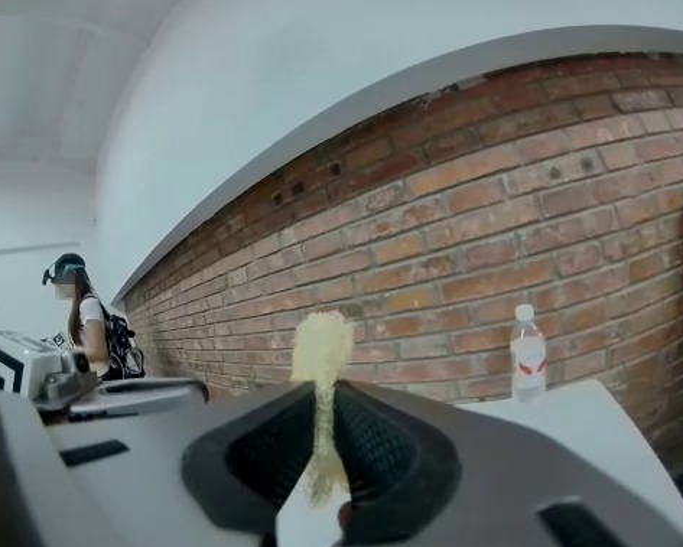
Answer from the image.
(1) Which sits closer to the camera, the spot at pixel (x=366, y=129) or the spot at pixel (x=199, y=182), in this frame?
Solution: the spot at pixel (x=366, y=129)
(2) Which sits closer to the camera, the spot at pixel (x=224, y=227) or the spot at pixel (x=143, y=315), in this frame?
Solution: the spot at pixel (x=224, y=227)
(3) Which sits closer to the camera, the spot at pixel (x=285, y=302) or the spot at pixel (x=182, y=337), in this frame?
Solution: the spot at pixel (x=285, y=302)
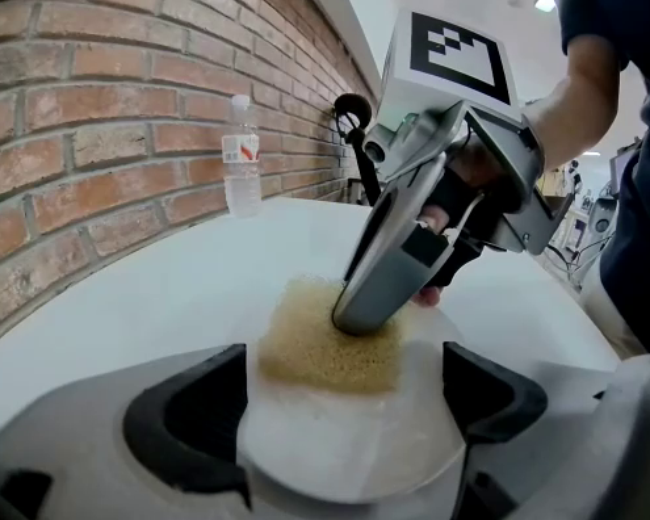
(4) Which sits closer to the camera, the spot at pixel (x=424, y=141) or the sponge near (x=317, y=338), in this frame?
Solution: the spot at pixel (x=424, y=141)
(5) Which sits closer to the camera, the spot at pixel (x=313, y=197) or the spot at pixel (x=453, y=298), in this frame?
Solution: the spot at pixel (x=453, y=298)
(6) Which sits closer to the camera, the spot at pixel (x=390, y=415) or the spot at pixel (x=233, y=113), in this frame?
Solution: the spot at pixel (x=390, y=415)
